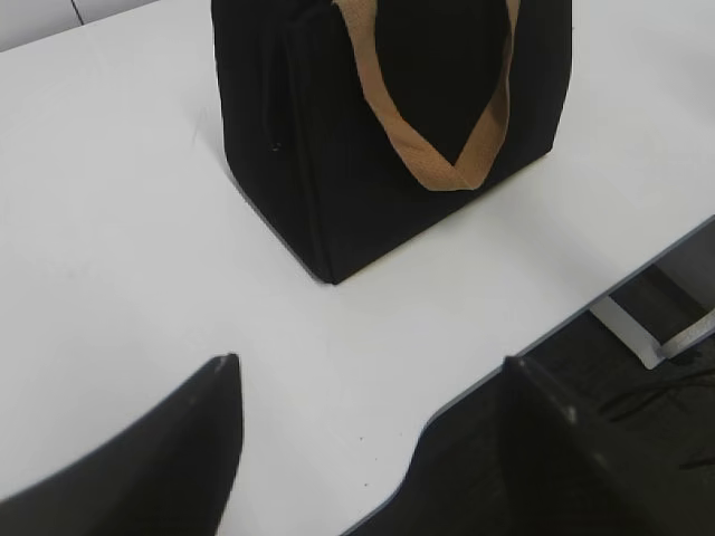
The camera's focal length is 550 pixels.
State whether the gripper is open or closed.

It is open.

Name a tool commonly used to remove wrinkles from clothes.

A clothes iron

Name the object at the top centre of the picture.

It is a black bag with tan handles.

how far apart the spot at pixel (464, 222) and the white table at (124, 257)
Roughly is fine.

261 mm

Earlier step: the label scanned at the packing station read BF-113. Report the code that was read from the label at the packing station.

The label read BF-113.

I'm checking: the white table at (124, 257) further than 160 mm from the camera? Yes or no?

Yes

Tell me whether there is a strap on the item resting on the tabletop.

Yes, there is a strap on it.

